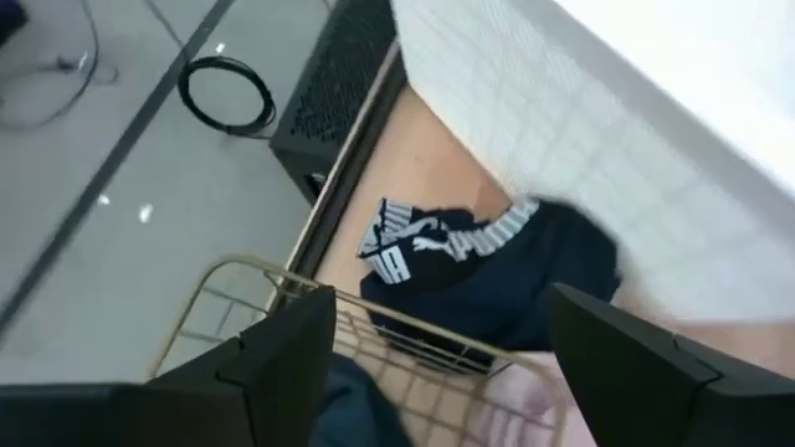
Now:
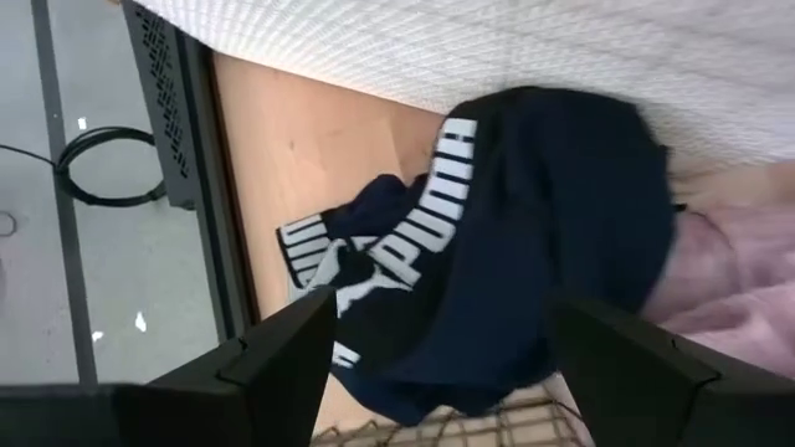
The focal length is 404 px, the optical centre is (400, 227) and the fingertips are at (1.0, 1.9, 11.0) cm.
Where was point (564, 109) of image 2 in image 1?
[581, 232]
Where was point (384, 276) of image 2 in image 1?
[449, 247]
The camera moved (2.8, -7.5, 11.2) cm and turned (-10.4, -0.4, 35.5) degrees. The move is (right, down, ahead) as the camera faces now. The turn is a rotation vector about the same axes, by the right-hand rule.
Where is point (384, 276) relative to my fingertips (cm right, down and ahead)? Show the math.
Match in image 1: (449, 247)
Lens distortion: small
With the camera's turn undone = (449, 247) rotated by (10.4, 0.4, -35.5) degrees = (433, 144)
Shift in y = 144 - 276 = -132 px
Pixels from centre = 144 - 227 = -83 px
Depth = (focal length × move down - pixels from centre × move ahead) / shift = (404 × (-7.5) - (-83) × 11.2) / (-132) = (-3030 - (-929.6)) / (-132) = -2100.4 / (-132) = 15.9 cm
Right of the camera = (x - centre x) × depth / focal length = (384 - 400) × 15.9 / 404 = -0.6 cm
Down from the camera = (y - centre y) × depth / focal length = (276 - 227) × 15.9 / 404 = 1.9 cm
Offset = (right, down, depth) - fingertips = (-0.6, 1.9, 15.9) - (1.0, 1.9, 11.0) = (-1.6, 0.0, 4.9) cm
Would the fingertips close on that exact spot? no
